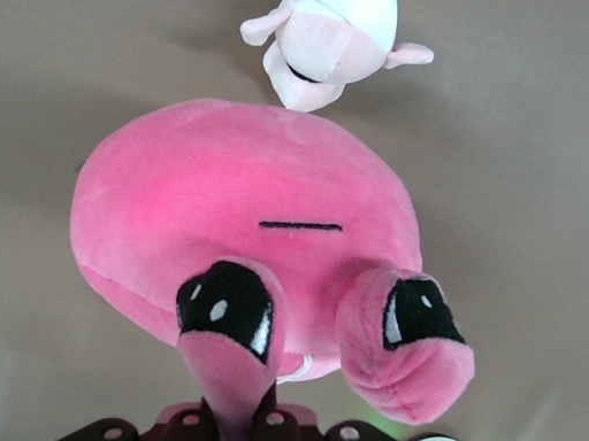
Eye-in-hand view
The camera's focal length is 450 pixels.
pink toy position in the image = <246, 218>
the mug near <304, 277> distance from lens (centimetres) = Not in view.
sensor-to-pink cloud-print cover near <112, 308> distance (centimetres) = Pink cloud-print cover not visible.
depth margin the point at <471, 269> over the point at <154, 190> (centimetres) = 46.3
